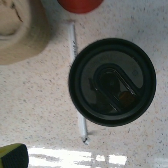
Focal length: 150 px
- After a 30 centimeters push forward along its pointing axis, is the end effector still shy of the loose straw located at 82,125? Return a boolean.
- false
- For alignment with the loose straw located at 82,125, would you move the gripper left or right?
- left
